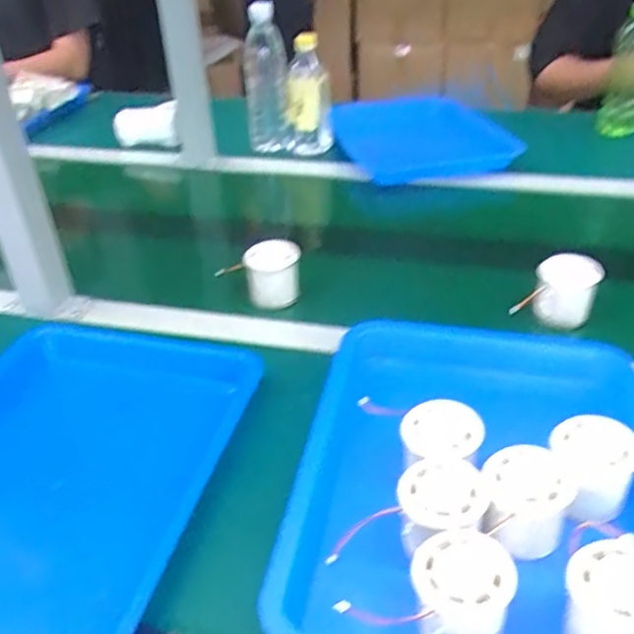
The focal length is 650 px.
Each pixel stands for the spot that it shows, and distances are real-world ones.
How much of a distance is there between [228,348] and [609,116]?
866 mm

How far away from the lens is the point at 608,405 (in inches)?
22.52

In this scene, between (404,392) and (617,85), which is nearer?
(404,392)

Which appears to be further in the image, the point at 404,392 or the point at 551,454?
the point at 404,392

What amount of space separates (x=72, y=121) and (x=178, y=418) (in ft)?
3.08

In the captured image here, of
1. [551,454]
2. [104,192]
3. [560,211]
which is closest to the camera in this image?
[551,454]

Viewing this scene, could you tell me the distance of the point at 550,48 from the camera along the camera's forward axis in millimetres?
1366

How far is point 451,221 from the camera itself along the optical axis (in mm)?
1057

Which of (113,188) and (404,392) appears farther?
(113,188)

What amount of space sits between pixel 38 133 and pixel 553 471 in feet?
3.93

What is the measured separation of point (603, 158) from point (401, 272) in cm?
42.0

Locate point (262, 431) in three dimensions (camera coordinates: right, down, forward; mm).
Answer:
(-44, 92, 522)

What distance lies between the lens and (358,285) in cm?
117.4

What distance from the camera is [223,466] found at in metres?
0.50

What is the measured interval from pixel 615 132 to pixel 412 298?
1.504 ft

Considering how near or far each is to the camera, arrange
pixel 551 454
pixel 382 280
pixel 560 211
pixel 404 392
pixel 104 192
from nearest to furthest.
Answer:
pixel 551 454 → pixel 404 392 → pixel 560 211 → pixel 382 280 → pixel 104 192

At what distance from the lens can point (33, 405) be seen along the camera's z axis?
1.927 ft

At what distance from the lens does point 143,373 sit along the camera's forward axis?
0.63 metres

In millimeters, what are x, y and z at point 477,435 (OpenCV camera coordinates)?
(119, 88, 480)

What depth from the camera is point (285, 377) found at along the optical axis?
1.923 ft

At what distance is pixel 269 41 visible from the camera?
39.59 inches

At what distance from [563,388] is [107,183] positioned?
947 mm

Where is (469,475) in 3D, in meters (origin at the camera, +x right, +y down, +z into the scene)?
(0.105, 0.109, 0.446)
